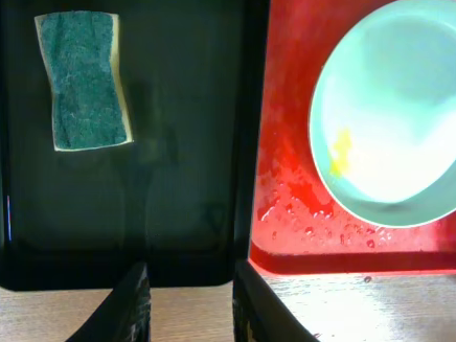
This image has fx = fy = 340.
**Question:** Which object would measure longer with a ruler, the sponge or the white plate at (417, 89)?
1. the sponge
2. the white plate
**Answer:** 2

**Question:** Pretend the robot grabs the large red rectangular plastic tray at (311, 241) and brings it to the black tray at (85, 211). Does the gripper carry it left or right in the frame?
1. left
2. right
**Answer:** 1

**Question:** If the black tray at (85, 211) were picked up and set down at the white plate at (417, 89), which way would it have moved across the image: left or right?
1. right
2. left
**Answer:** 1

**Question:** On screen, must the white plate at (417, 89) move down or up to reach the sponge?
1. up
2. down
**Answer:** 1

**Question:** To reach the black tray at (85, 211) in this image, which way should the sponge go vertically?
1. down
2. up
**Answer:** 1

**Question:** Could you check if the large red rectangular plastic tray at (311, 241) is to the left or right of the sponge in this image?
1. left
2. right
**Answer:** 2

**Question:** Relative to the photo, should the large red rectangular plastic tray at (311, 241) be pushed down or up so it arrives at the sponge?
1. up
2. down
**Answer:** 1

